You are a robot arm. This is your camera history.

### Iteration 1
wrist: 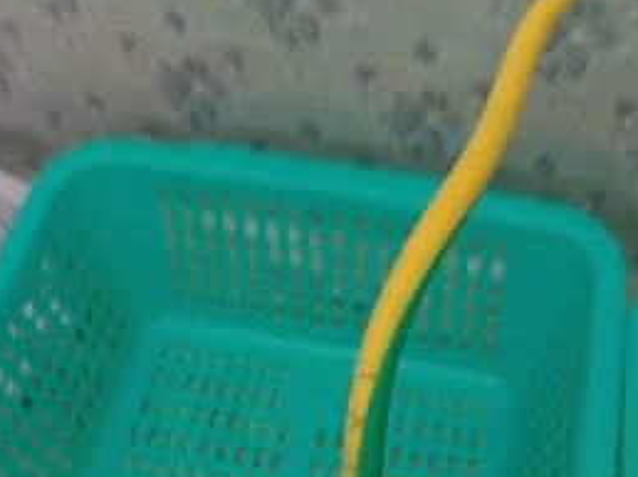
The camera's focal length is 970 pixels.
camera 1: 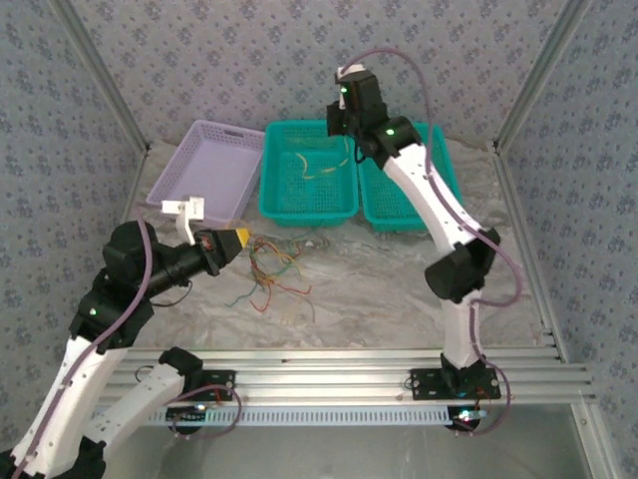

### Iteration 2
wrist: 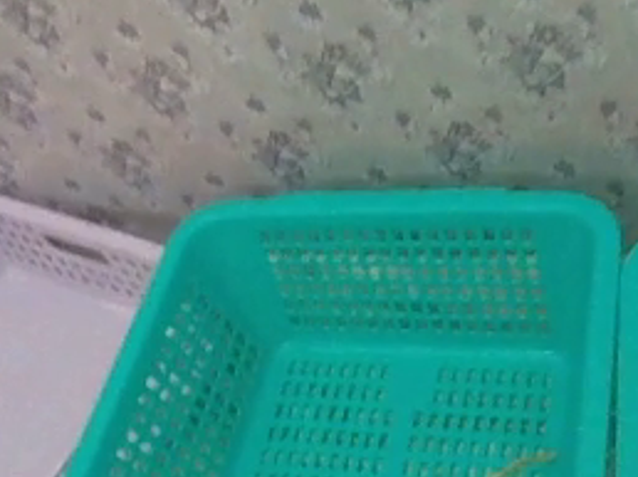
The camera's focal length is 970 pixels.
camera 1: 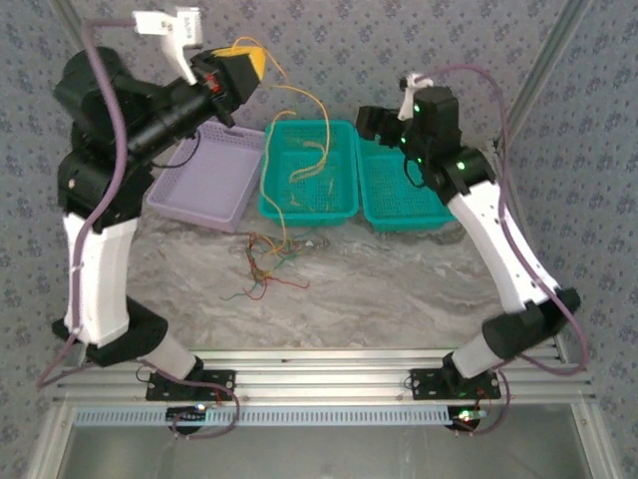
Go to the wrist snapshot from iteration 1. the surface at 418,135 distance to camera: 460 millimeters
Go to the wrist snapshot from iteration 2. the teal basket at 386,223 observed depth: 547 millimeters
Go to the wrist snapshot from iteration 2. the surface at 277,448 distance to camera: 588 millimeters
